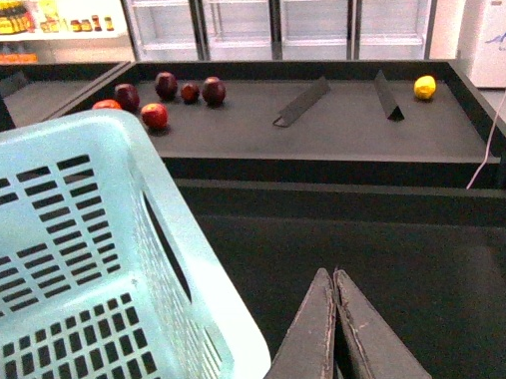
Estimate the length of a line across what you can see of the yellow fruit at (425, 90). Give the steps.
True span ≈ 8.1 cm
Edge pixels: (425, 75), (425, 100)
Span in pixels = 100 − 75 = 25 px
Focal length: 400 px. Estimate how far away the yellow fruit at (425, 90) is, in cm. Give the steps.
Depth = focal length × true span / span in pixels = 400 × 8.1 / 25 = 129.6 cm
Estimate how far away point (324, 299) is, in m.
0.083
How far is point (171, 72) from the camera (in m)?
1.463
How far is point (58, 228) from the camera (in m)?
0.363
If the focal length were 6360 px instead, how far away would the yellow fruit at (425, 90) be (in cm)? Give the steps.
Depth = focal length × true span / span in pixels = 6360 × 8.1 / 25 = 2060.6 cm
